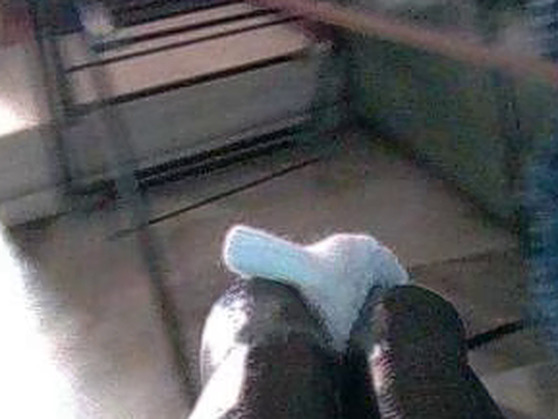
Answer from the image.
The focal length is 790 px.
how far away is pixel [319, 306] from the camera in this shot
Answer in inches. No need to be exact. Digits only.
3

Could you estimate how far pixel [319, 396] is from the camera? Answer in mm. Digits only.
71

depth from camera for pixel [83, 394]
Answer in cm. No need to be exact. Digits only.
107

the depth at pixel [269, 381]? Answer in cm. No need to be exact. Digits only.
7

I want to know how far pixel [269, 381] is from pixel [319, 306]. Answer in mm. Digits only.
14

